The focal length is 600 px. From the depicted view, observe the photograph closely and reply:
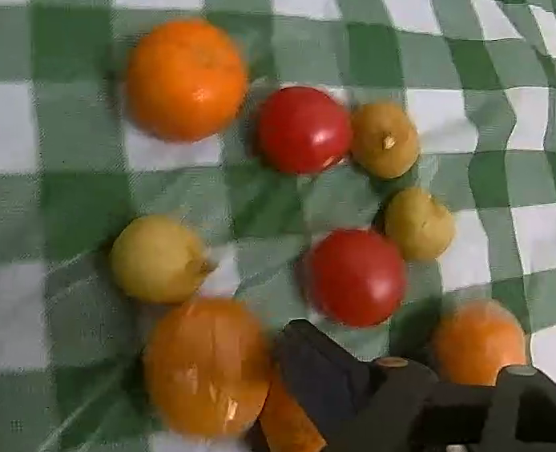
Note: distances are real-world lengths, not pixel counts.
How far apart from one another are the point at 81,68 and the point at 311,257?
9.6cm

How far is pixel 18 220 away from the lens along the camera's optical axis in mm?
156

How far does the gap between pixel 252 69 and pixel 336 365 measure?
118mm

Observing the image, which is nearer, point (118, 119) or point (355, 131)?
point (118, 119)

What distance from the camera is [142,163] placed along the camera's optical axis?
0.587 feet

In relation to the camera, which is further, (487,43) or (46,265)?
(487,43)

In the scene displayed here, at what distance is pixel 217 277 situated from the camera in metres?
0.18

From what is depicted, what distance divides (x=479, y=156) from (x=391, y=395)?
183 millimetres

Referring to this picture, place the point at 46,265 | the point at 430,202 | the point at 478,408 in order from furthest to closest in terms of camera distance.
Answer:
the point at 430,202 → the point at 46,265 → the point at 478,408

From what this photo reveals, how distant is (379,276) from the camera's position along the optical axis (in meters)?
0.19

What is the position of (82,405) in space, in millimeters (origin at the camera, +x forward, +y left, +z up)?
(155, 53, -51)

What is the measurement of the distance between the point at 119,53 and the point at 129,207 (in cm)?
5.1

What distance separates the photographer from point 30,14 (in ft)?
0.56

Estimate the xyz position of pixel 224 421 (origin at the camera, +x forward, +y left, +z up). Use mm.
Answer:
(156, 13, -53)

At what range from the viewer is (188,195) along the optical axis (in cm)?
18.5

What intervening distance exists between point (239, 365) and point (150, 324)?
32mm

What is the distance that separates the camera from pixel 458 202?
9.53 inches

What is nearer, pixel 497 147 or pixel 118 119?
pixel 118 119

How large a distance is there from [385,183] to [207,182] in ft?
0.24

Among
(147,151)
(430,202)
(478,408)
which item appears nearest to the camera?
(478,408)

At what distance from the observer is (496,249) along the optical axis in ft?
0.81

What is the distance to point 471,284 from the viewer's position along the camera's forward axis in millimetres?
237

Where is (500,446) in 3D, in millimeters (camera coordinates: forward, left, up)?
(77, -33, -31)
